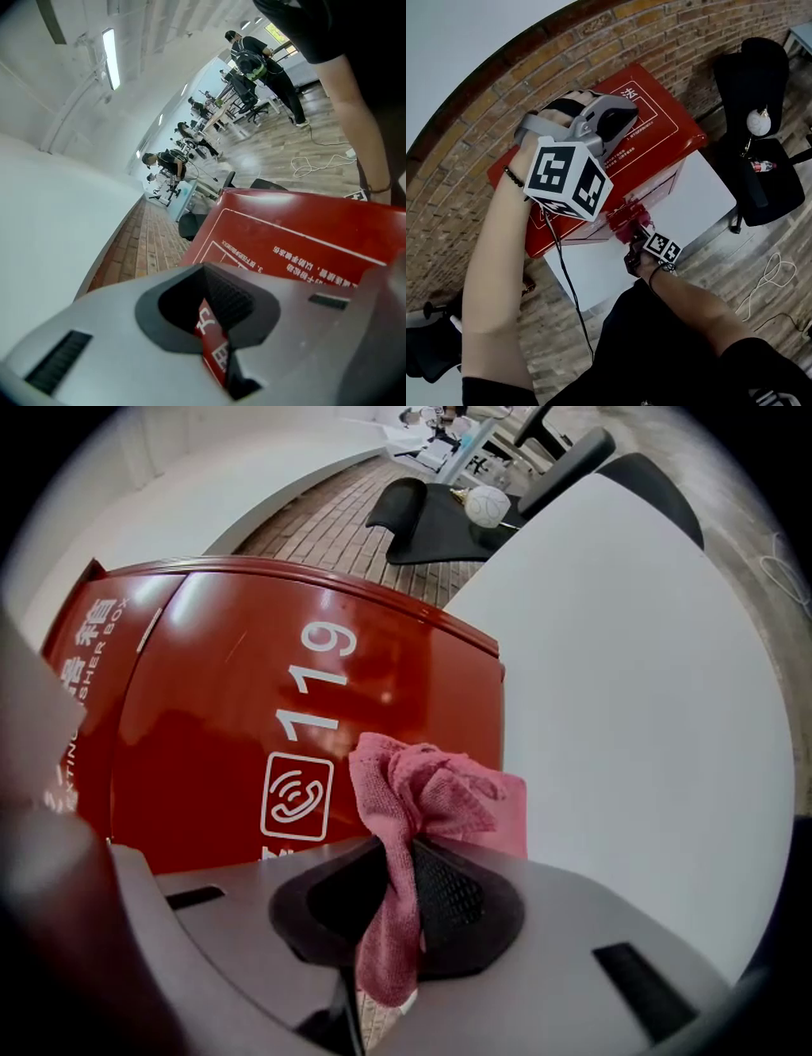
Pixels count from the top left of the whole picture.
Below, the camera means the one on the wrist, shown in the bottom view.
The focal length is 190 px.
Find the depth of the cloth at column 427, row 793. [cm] about 10.2 centimetres
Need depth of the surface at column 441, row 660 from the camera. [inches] about 5.6 inches
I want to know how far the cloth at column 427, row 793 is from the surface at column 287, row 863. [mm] about 75 millimetres
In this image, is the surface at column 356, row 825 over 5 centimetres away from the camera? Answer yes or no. yes
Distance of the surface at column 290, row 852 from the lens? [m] about 0.089 metres
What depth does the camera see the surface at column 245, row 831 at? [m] about 0.082 metres
